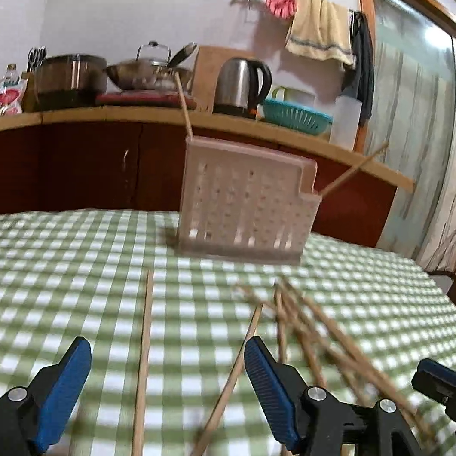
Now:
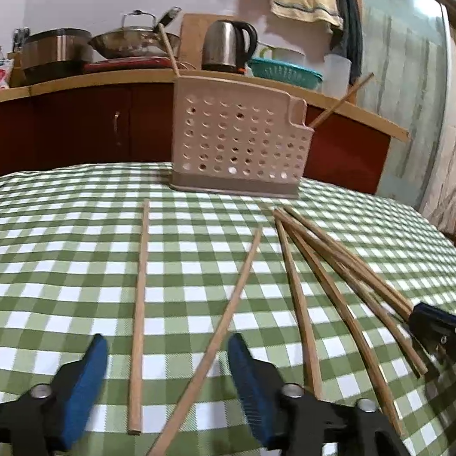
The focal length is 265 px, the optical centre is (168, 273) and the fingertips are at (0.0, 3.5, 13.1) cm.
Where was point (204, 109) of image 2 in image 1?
[215, 177]
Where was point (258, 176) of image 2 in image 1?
[263, 246]
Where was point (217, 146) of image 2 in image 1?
[225, 214]
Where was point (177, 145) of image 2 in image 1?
[185, 212]
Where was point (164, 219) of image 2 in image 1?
[167, 294]
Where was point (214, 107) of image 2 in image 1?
[224, 175]
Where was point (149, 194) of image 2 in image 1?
[154, 260]
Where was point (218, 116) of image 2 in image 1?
[228, 184]
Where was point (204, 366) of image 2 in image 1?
[196, 455]
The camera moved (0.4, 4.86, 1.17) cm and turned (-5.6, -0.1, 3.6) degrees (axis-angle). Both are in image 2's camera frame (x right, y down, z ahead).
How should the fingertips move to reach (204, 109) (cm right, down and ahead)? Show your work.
In image 1: (215, 177)
Lens distortion: too large to triangulate
Depth by eye: about 25.8 cm
Right of the camera: about 4.1 cm
Down from the camera: about -18.6 cm
Offset = (right, down, depth) - fingertips = (4.1, -18.6, 25.8) - (0.0, 3.5, 13.1) = (4.1, -22.1, 12.7) cm
Is that point where the fingertips would close? no
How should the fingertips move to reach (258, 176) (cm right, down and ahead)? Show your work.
In image 1: (263, 246)
Lens distortion: too large to triangulate
Depth by eye: about 31.0 cm
Right of the camera: about 11.6 cm
Down from the camera: about -12.4 cm
Offset = (right, down, depth) - fingertips = (11.6, -12.4, 31.0) - (0.0, 3.5, 13.1) = (11.6, -15.9, 17.9) cm
Is that point where the fingertips would close? no
